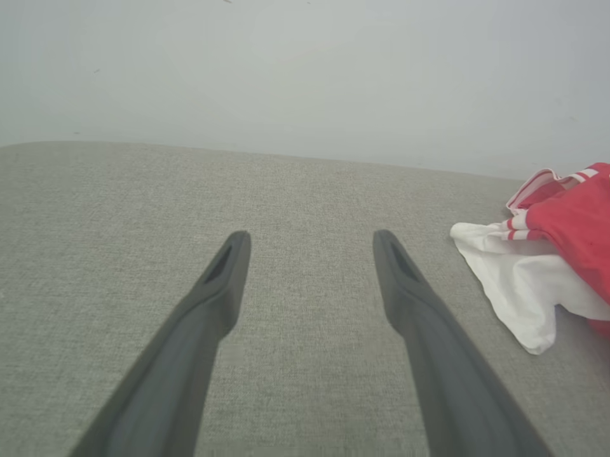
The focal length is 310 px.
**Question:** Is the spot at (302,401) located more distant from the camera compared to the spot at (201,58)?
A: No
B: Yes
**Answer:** A

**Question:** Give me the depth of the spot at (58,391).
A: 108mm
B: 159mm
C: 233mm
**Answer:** B

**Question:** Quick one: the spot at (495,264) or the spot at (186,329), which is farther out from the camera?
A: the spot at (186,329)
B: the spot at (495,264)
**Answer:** B

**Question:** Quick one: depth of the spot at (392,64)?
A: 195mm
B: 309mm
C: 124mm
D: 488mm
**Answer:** D

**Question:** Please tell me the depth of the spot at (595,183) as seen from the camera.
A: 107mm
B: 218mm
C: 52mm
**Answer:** B

